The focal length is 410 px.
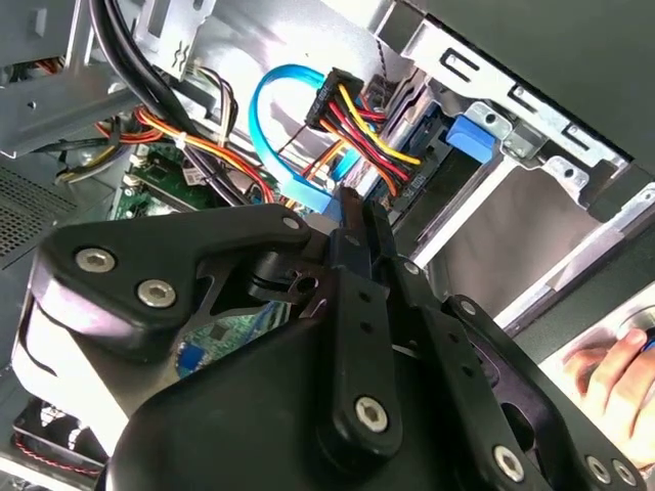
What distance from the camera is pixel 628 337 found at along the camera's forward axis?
343 mm

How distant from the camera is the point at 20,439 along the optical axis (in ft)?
0.994

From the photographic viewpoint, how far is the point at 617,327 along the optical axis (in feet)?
1.193

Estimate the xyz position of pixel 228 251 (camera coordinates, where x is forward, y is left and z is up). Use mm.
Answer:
(95, 23, -2)

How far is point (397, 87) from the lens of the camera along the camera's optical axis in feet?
0.832

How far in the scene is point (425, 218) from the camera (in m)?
0.168

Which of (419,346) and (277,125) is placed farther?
(277,125)

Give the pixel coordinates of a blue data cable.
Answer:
[256,127]

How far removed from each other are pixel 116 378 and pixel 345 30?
0.265 meters

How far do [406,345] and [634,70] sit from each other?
3.92 inches

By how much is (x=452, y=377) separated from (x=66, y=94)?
226 millimetres

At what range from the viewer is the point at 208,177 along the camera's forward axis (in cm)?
25.4

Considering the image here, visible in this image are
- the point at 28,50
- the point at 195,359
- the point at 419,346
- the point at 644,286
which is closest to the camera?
the point at 419,346

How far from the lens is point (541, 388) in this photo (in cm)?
9.7

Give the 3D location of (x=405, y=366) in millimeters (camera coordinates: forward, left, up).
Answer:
(90, -18, -28)

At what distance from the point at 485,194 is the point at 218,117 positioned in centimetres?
22.4

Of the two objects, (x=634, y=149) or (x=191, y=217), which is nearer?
(x=191, y=217)

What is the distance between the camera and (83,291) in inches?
2.60
